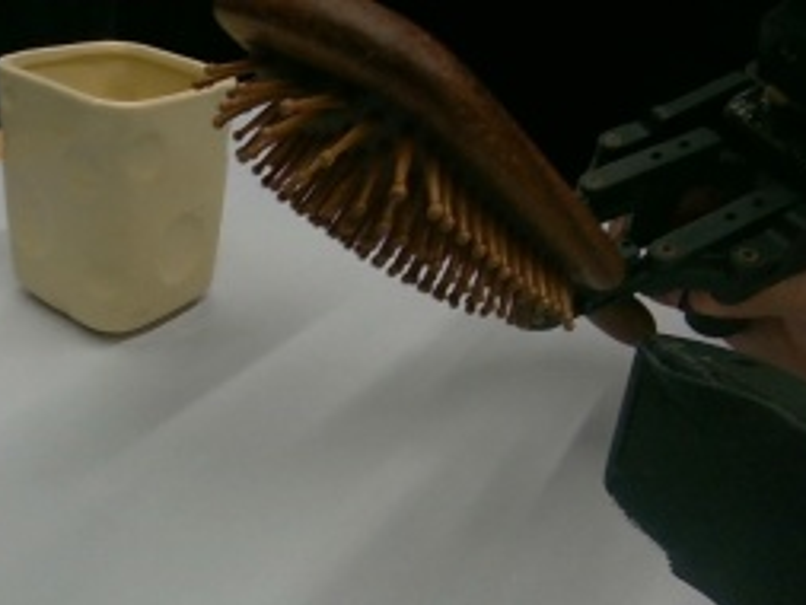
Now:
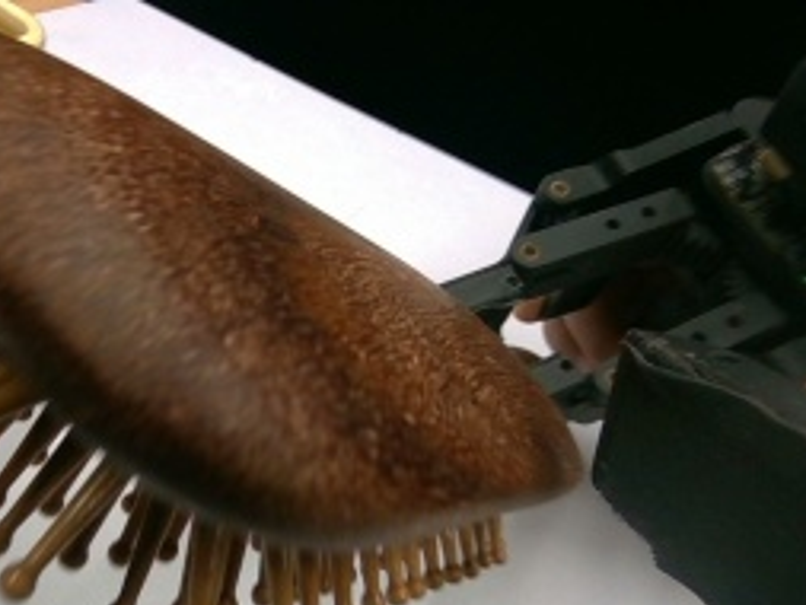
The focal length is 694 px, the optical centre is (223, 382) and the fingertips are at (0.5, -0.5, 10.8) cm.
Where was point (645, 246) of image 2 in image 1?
[685, 167]
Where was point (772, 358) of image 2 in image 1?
[787, 218]
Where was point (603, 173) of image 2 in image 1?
[644, 126]
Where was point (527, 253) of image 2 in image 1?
[592, 181]
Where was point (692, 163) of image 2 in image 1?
[716, 108]
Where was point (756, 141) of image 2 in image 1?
[760, 83]
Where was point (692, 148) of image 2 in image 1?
[714, 96]
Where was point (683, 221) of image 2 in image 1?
[712, 147]
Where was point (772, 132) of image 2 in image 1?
[765, 71]
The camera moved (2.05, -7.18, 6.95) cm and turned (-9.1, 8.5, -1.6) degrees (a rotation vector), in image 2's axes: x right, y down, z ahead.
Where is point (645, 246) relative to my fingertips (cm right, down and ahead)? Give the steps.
In image 1: (685, 167)
Lens distortion: small
Without the rotation = (685, 167) rotated by (9.1, -8.5, 1.6) degrees = (578, 75)
Shift in y = 75 - 246 = -171 px
Pixels from centre = 75 - 382 = -307 px
Depth = (focal length · move down - pixels from centre · move ahead) / shift = (694 · (-7.18) - (-307) · 6.95) / (-171) = (-4982.92 - (-2133.65)) / (-171) = -2849.27 / (-171) = 16.7 cm
Right of the camera = (x - centre x) · depth / focal length = (645 - 223) · 16.7 / 694 = 10.2 cm
Down from the camera = (y - centre y) · depth / focal length = (246 - 382) · 16.7 / 694 = -3.3 cm
Offset = (right, down, depth) - fingertips = (10.2, -3.3, 16.7) - (0.5, -0.5, 10.8) = (9.7, -2.8, 5.9) cm
If I closed now, would that point be between the fingertips? no
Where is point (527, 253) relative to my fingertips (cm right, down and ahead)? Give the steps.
In image 1: (592, 181)
Lens distortion: small
Without the rotation = (592, 181) rotated by (9.1, -8.5, 1.6) degrees = (492, 82)
Shift in y = 82 - 253 = -171 px
Pixels from centre = 82 - 382 = -300 px
Depth = (focal length · move down - pixels from centre · move ahead) / shift = (694 · (-7.18) - (-300) · 6.95) / (-171) = (-4982.92 - (-2085)) / (-171) = -2897.92 / (-171) = 16.9 cm
Right of the camera = (x - centre x) · depth / focal length = (527 - 223) · 16.9 / 694 = 7.4 cm
Down from the camera = (y - centre y) · depth / focal length = (253 - 382) · 16.9 / 694 = -3.1 cm
Offset = (right, down, depth) - fingertips = (7.4, -3.1, 16.9) - (0.5, -0.5, 10.8) = (6.9, -2.6, 6.1) cm
If I closed now, would that point be between the fingertips? no
